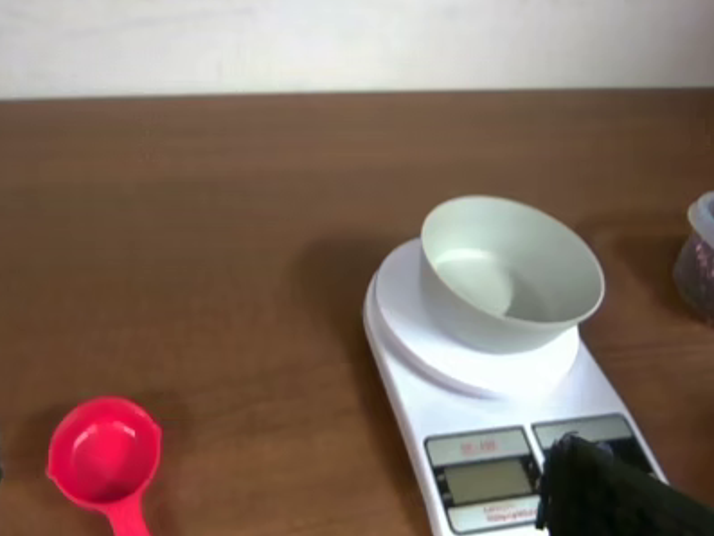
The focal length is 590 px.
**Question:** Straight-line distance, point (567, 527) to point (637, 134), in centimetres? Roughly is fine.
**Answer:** 76 centimetres.

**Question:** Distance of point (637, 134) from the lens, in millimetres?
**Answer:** 762 millimetres.

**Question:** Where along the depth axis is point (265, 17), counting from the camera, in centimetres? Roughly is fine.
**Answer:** 60 centimetres.

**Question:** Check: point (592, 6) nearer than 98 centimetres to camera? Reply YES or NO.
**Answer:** YES.

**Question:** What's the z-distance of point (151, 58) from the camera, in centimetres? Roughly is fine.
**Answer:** 59 centimetres.

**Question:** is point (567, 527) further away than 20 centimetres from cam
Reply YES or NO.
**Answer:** NO.

